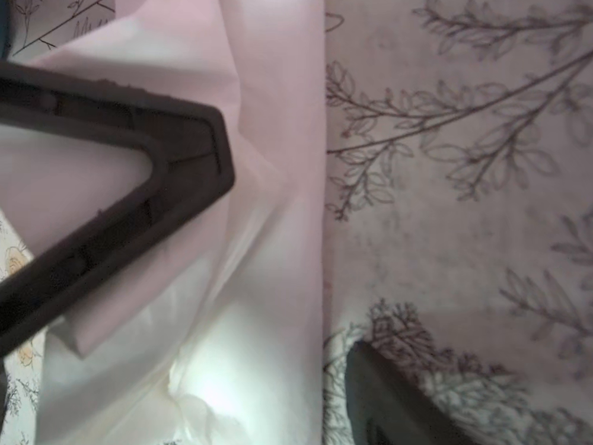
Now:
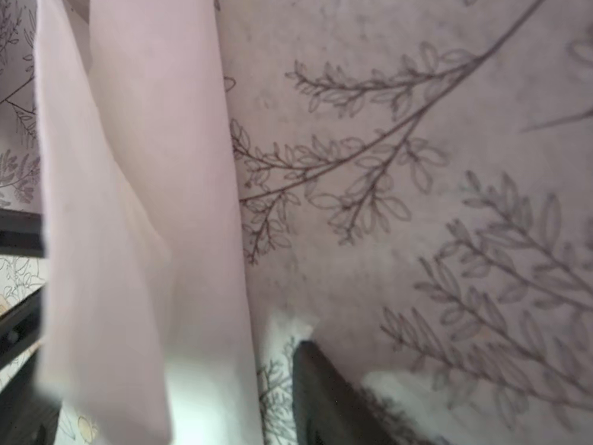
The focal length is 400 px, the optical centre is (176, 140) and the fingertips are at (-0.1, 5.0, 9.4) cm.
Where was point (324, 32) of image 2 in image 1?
out of view
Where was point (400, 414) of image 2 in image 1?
[511, 383]
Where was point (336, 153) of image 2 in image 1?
[468, 101]
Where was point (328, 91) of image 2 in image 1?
[468, 31]
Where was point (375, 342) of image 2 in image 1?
[490, 306]
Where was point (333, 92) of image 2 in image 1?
[474, 31]
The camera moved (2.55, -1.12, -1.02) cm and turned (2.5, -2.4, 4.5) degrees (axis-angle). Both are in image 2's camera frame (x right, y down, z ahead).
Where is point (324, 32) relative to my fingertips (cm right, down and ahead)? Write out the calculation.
Match in image 1: out of view, so can't triangulate
Depth ≈ 8.6 cm
Right of the camera = (x - centre x) × depth / focal length = (324 - 176) × 8.6 / 400 = 3.2 cm
Down from the camera = (y - centre y) × depth / focal length = (32 - 140) × 8.6 / 400 = -2.3 cm
From the fingertips = (right, down, depth) - fingertips = (3.2, -2.3, 8.6) - (-0.1, 5.0, 9.4) = (3.3, -7.3, -0.8) cm
Between the fingers? no
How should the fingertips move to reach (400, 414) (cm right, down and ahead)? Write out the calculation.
Match in image 1: (511, 383)
Lens distortion: small
Corrected for the turn = (511, 383) rotated by (-2.5, 2.4, -4.5) degrees = (571, 388)
Shift in x = 571 - 400 = 171 px
Pixels from centre = 571 - 176 = 395 px
Depth = (focal length × move right - pixels from centre × move ahead) / shift = (400 × 2.55 - 395 × (-1.02)) / 171 = (1020 - (-402.9)) / 171 = 1422.9 / 171 = 8.3 cm
Right of the camera ≈ 4.7 cm
Down from the camera ≈ 5.3 cm
From the fingertips = (right, down, depth) - fingertips = (4.7, 5.3, 8.3) - (-0.1, 5.0, 9.4) = (4.8, 0.3, -1.1) cm
Between the fingers? maybe
